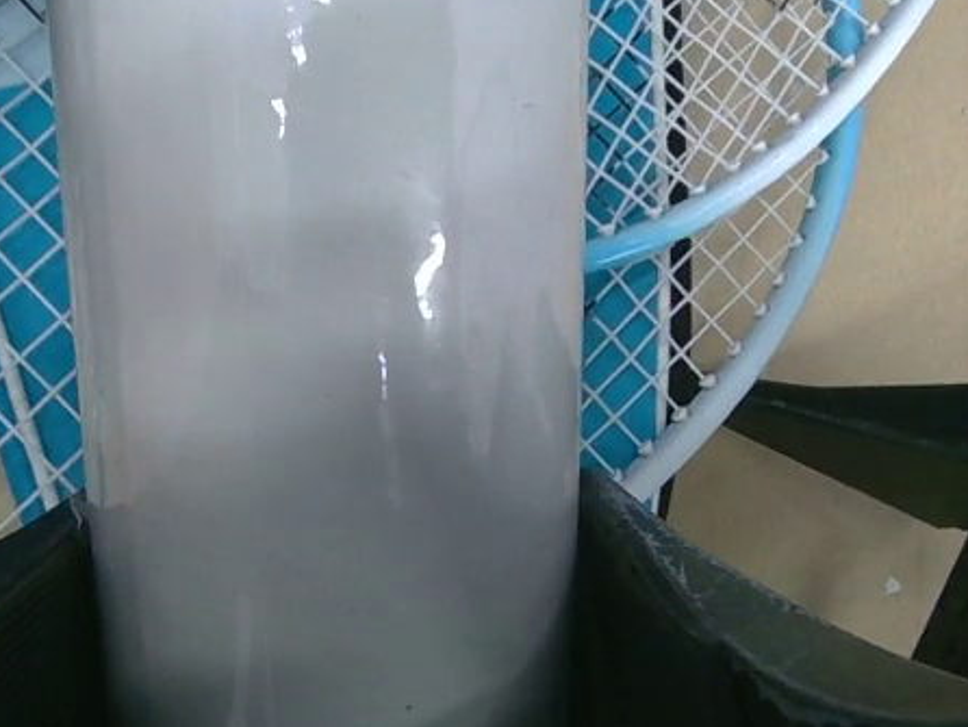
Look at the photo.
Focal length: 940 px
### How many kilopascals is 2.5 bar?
2.5 bar is 250 kPa.

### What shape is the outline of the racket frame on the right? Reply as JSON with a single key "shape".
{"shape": "curved"}

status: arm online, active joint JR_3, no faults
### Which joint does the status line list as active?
The active joint is JR_3.

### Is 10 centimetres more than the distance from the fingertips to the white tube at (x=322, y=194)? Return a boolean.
True

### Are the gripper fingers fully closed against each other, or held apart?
They're held apart, with the pale object between them.

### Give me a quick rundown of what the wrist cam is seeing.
A glossy pale grey-white cylindrical object sits between dark gripper fingers and fills much of the view. Behind it are rackets with white strings and light blue and white frames, over something teal. The surface underneath is tan.

